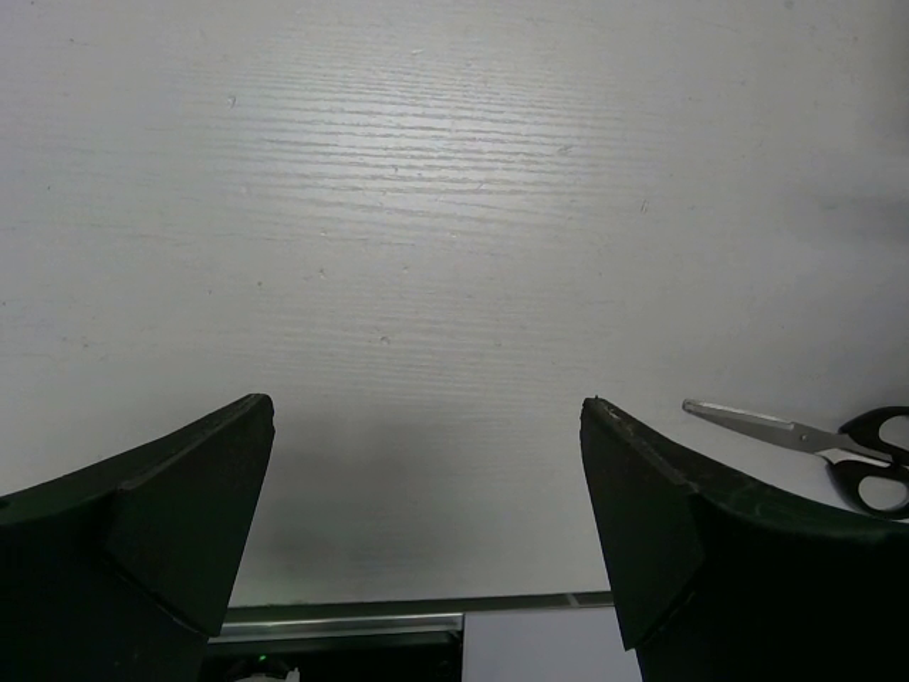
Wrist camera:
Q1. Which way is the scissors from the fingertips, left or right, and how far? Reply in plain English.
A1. Approximately 0.232 m to the right.

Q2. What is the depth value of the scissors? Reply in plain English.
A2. The camera is 0.303 m from the scissors.

